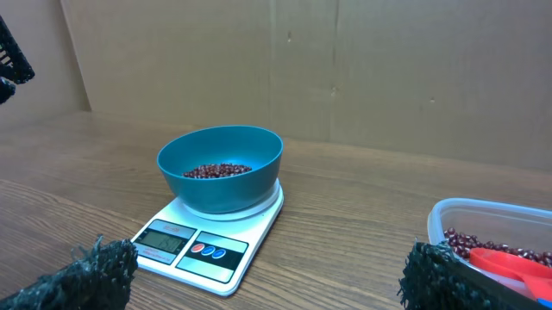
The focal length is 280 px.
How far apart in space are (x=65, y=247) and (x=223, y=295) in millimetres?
233

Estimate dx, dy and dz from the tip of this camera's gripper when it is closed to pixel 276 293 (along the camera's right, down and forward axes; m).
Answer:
(0.003, 0.111, 0.196)

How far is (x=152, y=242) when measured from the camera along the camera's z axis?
34.3 centimetres

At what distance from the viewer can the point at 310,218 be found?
0.400m

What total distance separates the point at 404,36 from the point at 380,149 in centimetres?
22.6

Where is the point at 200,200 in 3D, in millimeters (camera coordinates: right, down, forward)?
(-86, 55, 327)

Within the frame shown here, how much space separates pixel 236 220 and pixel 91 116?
0.791 meters

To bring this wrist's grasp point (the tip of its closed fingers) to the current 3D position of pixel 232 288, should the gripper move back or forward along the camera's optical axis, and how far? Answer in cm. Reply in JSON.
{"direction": "forward", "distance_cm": 18.9}

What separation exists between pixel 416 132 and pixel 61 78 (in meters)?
1.054

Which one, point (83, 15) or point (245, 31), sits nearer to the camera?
point (245, 31)

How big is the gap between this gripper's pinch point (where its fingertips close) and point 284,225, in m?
0.301

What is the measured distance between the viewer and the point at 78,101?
956 millimetres

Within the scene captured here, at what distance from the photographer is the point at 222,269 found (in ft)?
0.985

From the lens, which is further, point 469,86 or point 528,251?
point 469,86

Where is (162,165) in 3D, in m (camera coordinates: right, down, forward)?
(-0.143, 0.016, 0.360)

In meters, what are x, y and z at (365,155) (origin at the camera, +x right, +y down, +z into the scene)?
(0.189, 0.004, 0.578)

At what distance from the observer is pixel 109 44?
2.608ft

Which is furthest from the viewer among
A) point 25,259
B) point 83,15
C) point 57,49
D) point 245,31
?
point 57,49

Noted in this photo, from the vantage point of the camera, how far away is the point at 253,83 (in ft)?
2.181

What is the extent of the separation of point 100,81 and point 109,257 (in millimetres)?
969

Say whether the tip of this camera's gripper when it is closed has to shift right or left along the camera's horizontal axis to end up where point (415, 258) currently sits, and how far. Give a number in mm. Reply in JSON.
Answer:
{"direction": "right", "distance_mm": 46}

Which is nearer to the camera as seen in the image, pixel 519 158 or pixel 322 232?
pixel 322 232

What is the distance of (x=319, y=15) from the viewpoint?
55.2cm

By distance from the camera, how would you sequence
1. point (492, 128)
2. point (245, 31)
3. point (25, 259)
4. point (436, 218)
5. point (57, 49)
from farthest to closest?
point (57, 49)
point (245, 31)
point (492, 128)
point (25, 259)
point (436, 218)

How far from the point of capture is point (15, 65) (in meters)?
0.252

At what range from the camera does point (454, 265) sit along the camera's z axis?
7.4cm

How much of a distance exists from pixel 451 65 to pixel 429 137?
0.461 feet
